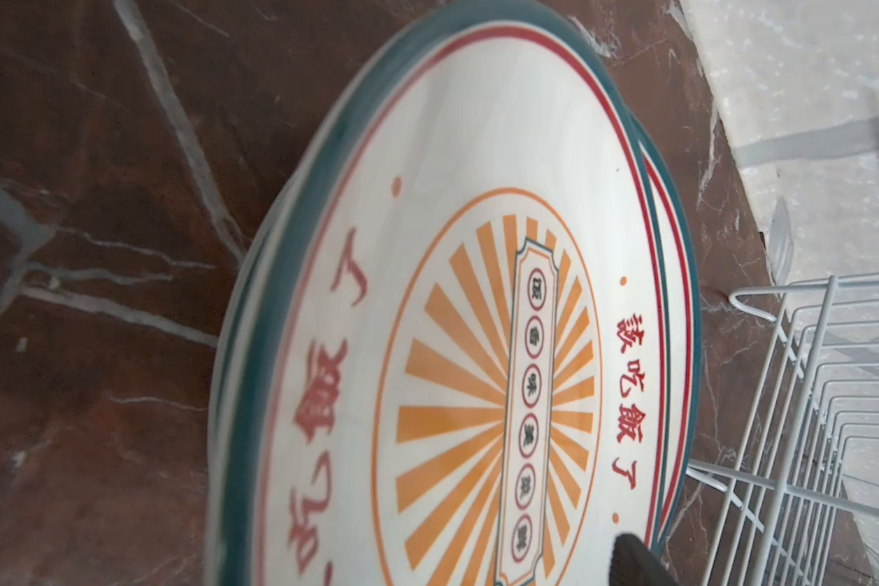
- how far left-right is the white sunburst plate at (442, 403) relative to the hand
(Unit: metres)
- Left: 0.008 m.
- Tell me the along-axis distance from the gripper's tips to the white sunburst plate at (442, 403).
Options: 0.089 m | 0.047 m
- 0.047 m
